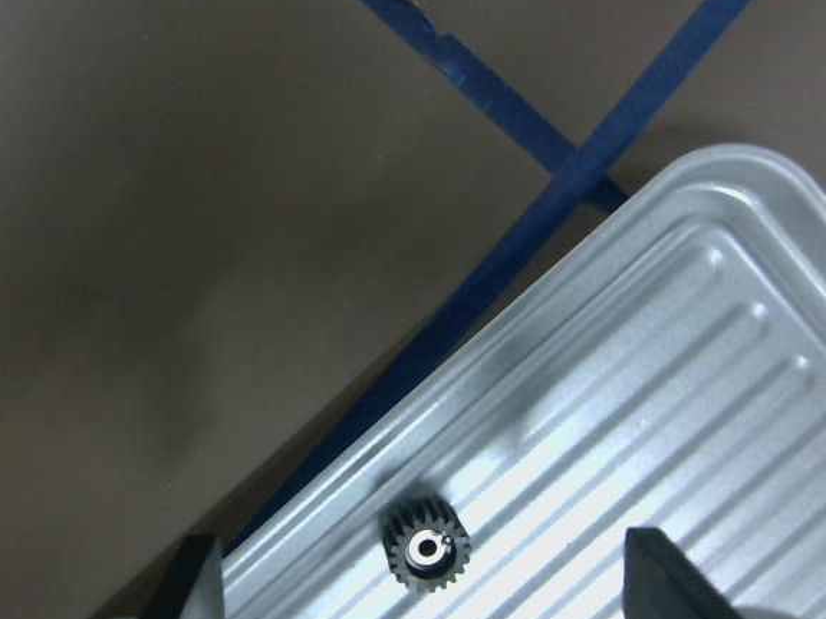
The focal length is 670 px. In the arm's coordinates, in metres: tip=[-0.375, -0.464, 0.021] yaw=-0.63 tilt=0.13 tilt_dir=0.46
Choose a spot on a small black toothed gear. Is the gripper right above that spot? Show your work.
Small black toothed gear: at (425, 540)
Going straight down, the gripper lands at: (413, 534)
Gap right in the image ≈ 0.003 m
Gap up in the image ≈ -0.003 m
Image right, in the arm's axes = (cos(yaw), sin(yaw)) = (cos(-0.63), sin(-0.63)) = (0.808, -0.589)
Image up, in the arm's axes = (-sin(yaw), cos(yaw)) = (0.589, 0.808)
Move = gap right × image right + gap up × image up = 0.003 × (0.808, -0.589) + (-0.003) × (0.589, 0.808) = (0.001, -0.004) m
Target = tip + move = (-0.375, -0.464) + (0.001, -0.004) = (-0.374, -0.468) m
Length of the move = √(0.001² + (-0.004)²) = 0.004 m
Lined up (within 0.02 m)? 0.004 < 0.02, so yes
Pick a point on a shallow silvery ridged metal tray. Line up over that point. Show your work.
Shallow silvery ridged metal tray: at (645, 389)
Going straight down, the gripper lands at: (413, 534)
Gap right in the image ≈ 0.067 m
Gap up in the image ≈ 0.034 m
Image right, in the arm's axes = (cos(yaw), sin(yaw)) = (cos(-0.63), sin(-0.63)) = (0.808, -0.589)
Image up, in the arm's axes = (-sin(yaw), cos(yaw)) = (0.589, 0.808)
Move = gap right × image right + gap up × image up = 0.067 × (0.808, -0.589) + 0.034 × (0.589, 0.808) = (0.074, -0.012) m
Target = tip + move = (-0.375, -0.464) + (0.074, -0.012) = (-0.301, -0.476) m
Length of the move = √(0.074² + (-0.012)²) = 0.075 m
Lined up before the move (within 0.02 m)? 0.075 ≥ 0.02, so no
